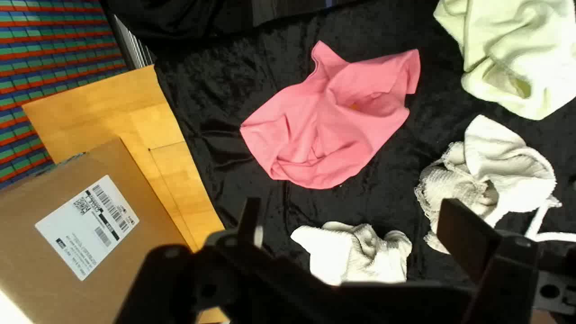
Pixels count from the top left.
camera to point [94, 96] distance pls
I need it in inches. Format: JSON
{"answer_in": 23.8}

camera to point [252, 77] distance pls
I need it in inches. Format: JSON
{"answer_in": 21.5}

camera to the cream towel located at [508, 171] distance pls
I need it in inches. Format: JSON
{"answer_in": 18.9}

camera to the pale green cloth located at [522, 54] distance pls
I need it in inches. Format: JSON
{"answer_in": 16.0}

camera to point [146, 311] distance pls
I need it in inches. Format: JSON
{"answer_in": 3.2}

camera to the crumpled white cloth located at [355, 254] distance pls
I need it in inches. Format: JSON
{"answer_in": 23.2}

